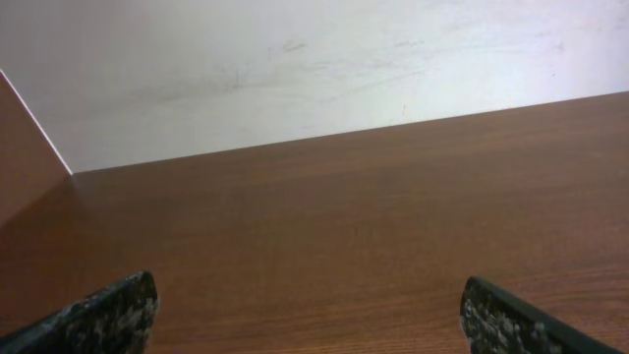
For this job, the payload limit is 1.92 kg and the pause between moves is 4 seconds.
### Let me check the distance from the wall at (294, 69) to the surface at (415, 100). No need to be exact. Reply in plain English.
The 3D distance between the wall at (294, 69) and the surface at (415, 100) comes to 23 centimetres.

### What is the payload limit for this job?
The payload limit is 1.92 kg.

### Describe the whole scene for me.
The view shows a plain dark brown, wood-like surface with a pale, whitish-grey surface behind it. Dark, textured gripper fingers poke in at the lower left and lower right corners. No loose objects are in sight.

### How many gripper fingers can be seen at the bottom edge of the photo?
Two gripper fingers can be seen.

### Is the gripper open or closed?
The gripper is open, with its fingers wide apart.

